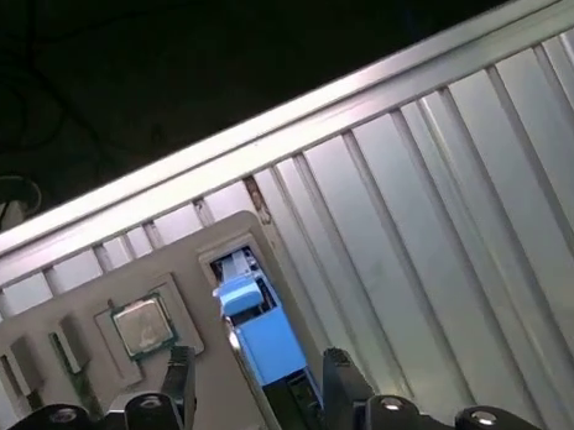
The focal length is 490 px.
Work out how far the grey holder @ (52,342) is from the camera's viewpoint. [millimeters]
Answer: around 317mm
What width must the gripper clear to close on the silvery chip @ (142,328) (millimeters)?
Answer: around 35mm
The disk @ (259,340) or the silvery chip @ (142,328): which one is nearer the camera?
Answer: the disk
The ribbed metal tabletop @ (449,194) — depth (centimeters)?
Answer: around 36.1cm
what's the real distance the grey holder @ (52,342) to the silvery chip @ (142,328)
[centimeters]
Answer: around 5.9cm
